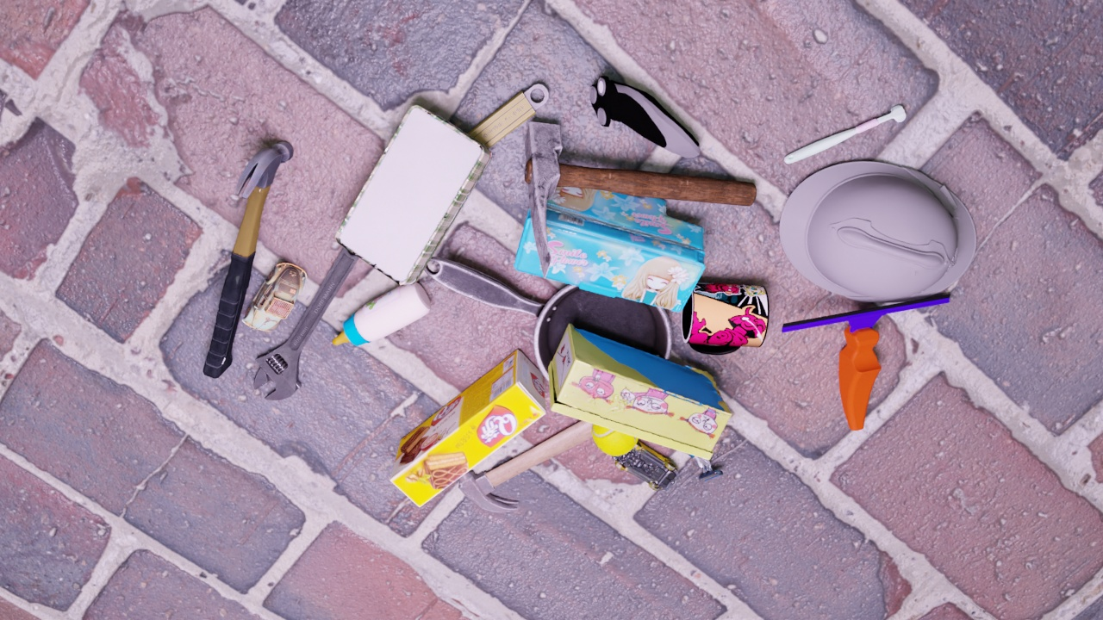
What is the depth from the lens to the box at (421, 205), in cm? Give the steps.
Edge pixels: (453, 125), (371, 265)
Physical size parallel to the image plane: about 20.3 cm
Size in the image = sqrt((453 - 371)^2 + (265 - 125)^2) = 162 px
Focal length: about 790 px
Distance from the camera = focal length * physical size / size in the image = 790 * 20.3 / 162 = 99.0 cm
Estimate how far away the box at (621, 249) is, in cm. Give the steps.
Edge pixels: (524, 222), (704, 264)
Physical size parallel to the image plane: about 23.9 cm
Size in the image = sqrt((704 - 524)^2 + (264 - 222)^2) = 185 px
Distance from the camera = focal length * physical size / size in the image = 790 * 23.9 / 185 = 102.1 cm
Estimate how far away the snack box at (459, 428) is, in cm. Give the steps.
Edge pixels: (396, 486), (540, 373)
Physical size parallel to the image plane: about 25.4 cm
Size in the image = sqrt((540 - 396)^2 + (486 - 373)^2) = 183 px
Distance from the camera = focal length * physical size / size in the image = 790 * 25.4 / 183 = 109.7 cm
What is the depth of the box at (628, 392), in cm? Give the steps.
Edge pixels: (550, 364), (726, 425)
Physical size parallel to the image plane: about 24.3 cm
Size in the image = sqrt((726 - 550)^2 + (425 - 364)^2) = 186 px
Distance from the camera = focal length * physical size / size in the image = 790 * 24.3 / 186 = 103.2 cm
